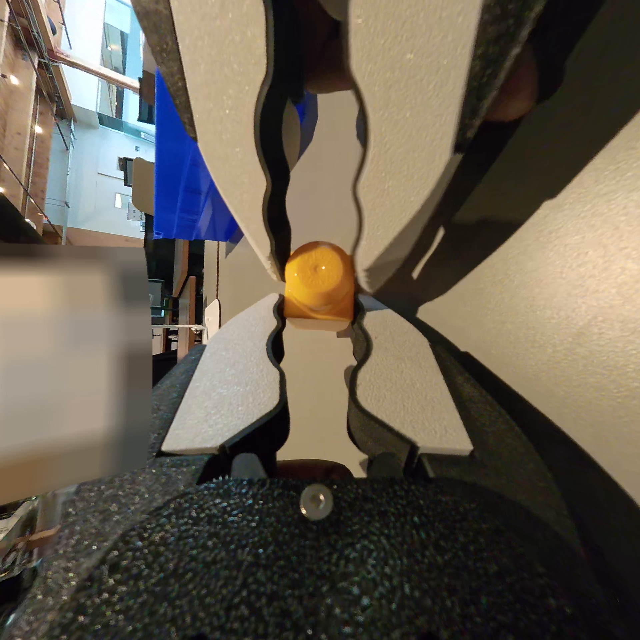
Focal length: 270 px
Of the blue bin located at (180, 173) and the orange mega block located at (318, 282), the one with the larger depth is the blue bin.
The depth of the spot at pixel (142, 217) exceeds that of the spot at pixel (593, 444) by 399.1 cm.
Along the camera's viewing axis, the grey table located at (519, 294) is 8.5 cm out.
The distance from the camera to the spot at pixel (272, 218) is 9.5 cm.
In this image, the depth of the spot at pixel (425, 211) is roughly 7.8 cm.
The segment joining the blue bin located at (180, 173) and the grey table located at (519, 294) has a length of 29.6 cm.
